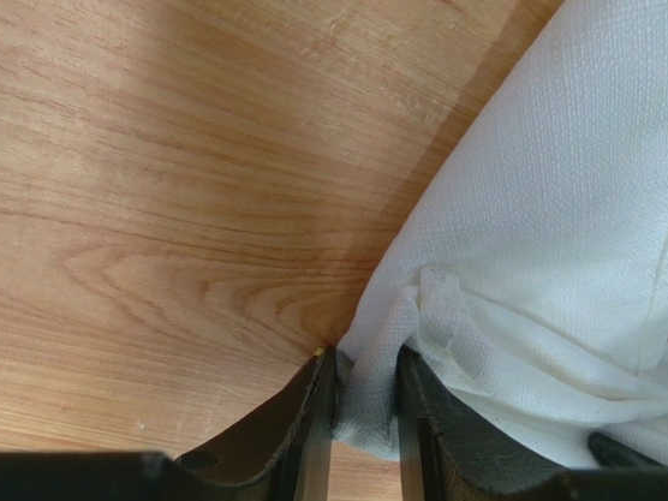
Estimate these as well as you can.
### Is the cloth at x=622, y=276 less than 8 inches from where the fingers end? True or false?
True

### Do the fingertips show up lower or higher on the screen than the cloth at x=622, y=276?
Lower

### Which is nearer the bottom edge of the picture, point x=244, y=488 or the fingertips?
Point x=244, y=488

